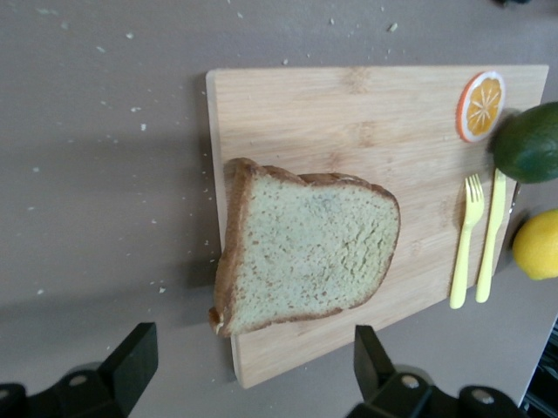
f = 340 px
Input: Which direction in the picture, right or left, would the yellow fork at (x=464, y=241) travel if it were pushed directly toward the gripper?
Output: Left
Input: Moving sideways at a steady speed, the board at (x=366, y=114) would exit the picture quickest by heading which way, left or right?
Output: Right
